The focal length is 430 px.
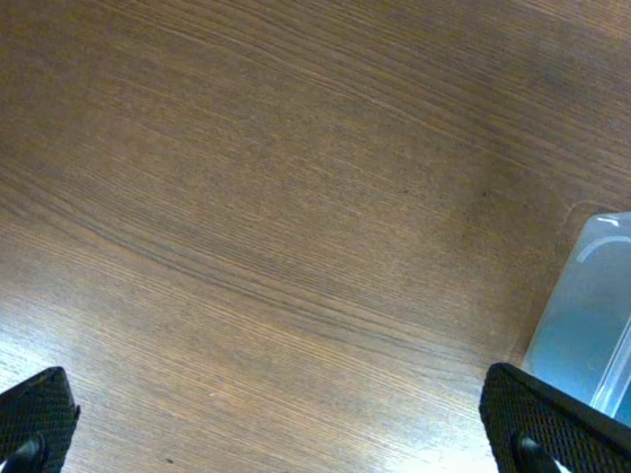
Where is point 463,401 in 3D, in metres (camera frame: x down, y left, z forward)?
(0.124, -0.110, 0.329)

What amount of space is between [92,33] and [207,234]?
0.559ft

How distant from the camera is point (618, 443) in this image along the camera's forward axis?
6.4 centimetres

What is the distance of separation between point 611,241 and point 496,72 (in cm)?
13.7

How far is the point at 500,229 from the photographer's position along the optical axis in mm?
321

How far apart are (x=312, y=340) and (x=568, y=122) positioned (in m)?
0.243

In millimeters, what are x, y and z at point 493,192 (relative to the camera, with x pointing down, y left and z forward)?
(-32, -128, 319)

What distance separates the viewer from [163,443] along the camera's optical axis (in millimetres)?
322

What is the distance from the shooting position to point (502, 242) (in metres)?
0.322

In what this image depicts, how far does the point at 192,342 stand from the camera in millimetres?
318

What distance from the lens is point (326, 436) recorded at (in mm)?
327

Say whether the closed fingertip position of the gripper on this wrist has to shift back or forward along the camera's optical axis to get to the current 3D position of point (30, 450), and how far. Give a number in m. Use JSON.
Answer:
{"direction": "back", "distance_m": 0.018}

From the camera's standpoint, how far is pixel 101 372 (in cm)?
31.7

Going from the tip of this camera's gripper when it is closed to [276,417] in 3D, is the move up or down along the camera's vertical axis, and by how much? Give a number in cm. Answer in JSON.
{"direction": "down", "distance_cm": 10.4}

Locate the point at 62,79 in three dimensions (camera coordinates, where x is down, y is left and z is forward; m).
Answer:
(-0.117, 0.188, 0.301)

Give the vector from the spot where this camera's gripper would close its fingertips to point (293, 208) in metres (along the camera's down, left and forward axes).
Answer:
(-0.055, 0.008, 0.219)

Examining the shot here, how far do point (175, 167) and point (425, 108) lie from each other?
18.7cm

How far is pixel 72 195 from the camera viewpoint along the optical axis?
307 mm

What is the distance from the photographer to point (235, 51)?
305mm

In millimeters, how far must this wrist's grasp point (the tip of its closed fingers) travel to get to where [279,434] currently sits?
259

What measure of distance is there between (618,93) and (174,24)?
1.056ft

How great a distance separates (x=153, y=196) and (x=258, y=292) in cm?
10.6
